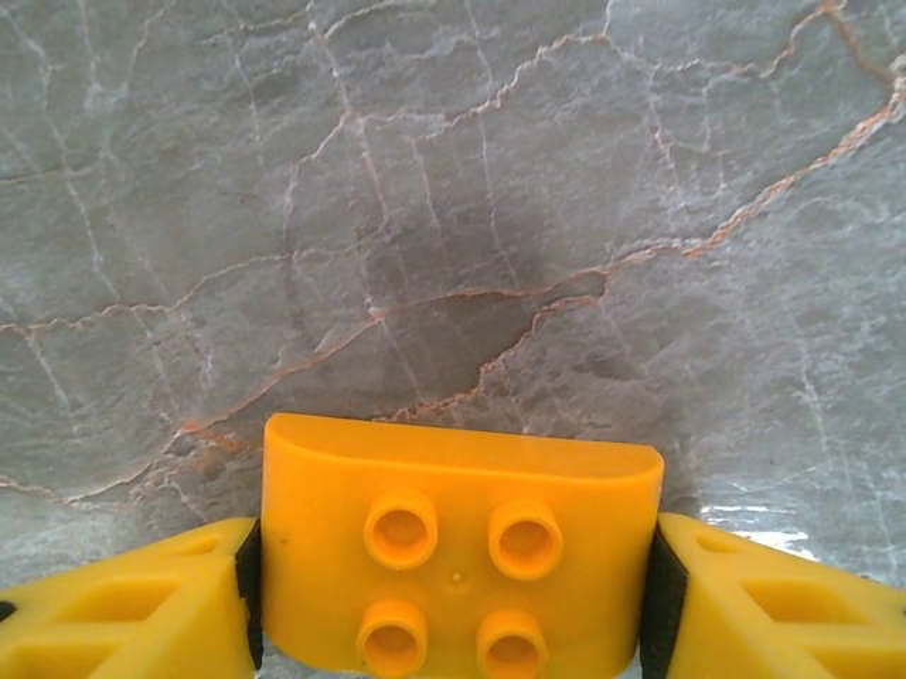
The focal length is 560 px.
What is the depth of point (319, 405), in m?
0.092
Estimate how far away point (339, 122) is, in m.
0.086
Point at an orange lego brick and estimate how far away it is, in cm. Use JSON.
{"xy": [432, 552], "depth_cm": 7.3}
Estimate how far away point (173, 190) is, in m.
0.088
